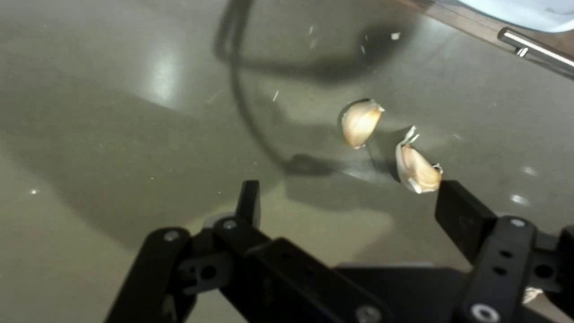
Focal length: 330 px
[INFO] 3D dist the papery-tailed garlic clove at pixel column 421, row 171 to the pale teardrop-shaped garlic clove at pixel column 361, row 123: 5.1 cm
[INFO] the pale teardrop-shaped garlic clove at pixel column 361, row 123 depth beyond pixel column 456, row 298: 11.4 cm
[INFO] measured depth of pixel column 20, row 226: 25.7 cm
[INFO] pixel column 295, row 64–pixel column 391, row 193 distance: 10.7 cm
[INFO] camera depth of the papery-tailed garlic clove at pixel column 421, row 171: 20.7 cm
[INFO] pixel column 20, row 226 to pixel column 456, row 298 dist: 30.7 cm
[INFO] farther target (pixel column 252, row 165, pixel column 295, row 64): pixel column 252, row 165
